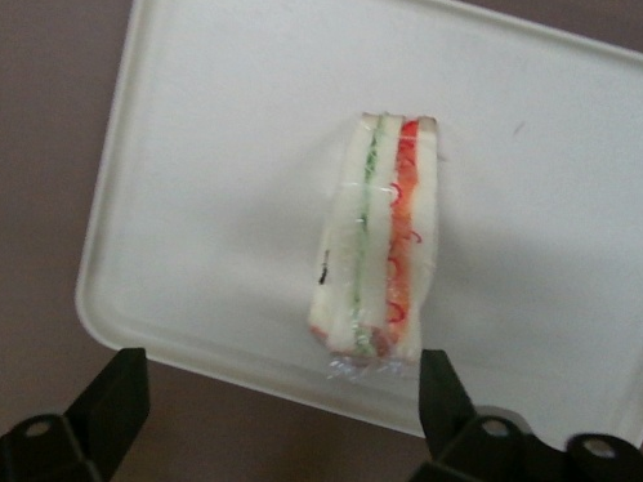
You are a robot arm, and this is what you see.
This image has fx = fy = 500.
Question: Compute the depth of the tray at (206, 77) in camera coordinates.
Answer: About 30.6 cm.

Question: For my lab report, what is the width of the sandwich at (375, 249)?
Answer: About 6.4 cm.

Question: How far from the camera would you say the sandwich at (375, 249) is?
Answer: About 27.1 cm.

